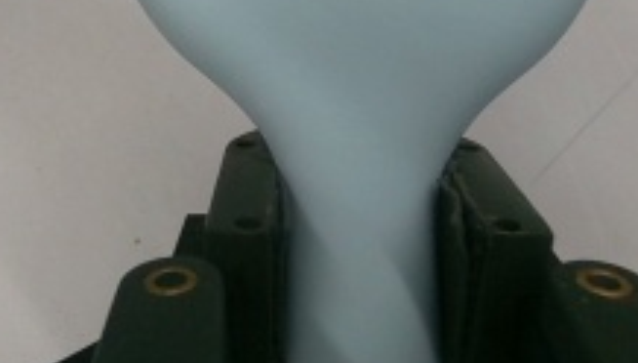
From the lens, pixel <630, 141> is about 0.20 m away.
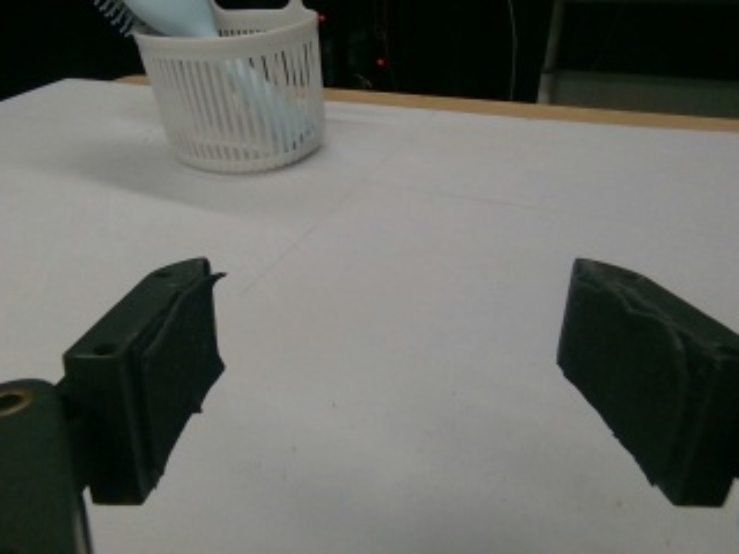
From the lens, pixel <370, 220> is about 0.30 m away.
